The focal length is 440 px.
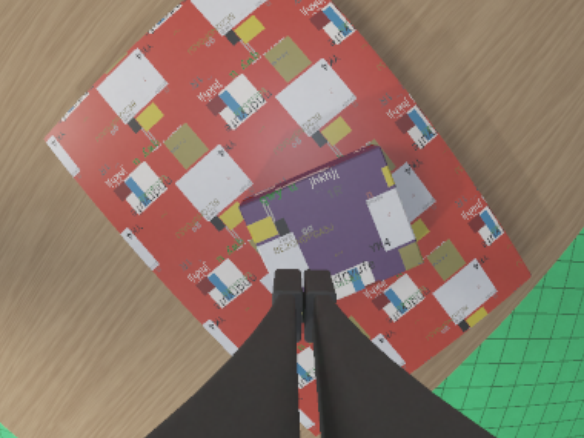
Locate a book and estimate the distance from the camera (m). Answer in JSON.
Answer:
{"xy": [260, 125], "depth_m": 0.207}

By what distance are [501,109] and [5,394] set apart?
1.258 feet

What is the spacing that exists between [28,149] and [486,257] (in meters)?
0.266

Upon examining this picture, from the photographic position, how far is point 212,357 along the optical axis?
0.255 m

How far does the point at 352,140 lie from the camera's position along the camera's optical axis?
0.208m

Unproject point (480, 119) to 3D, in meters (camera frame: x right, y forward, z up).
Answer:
(0.104, 0.226, 0.055)

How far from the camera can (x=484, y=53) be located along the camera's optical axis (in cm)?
21.9

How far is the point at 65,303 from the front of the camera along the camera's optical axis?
0.814 ft

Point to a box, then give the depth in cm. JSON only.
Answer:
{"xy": [335, 223], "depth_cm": 19.1}

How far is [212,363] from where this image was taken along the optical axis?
256mm

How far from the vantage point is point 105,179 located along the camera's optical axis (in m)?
0.211

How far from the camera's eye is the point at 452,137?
229 millimetres

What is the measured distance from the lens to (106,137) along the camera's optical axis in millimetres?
207

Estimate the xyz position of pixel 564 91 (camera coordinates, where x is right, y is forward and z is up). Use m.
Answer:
(0.162, 0.222, 0.075)
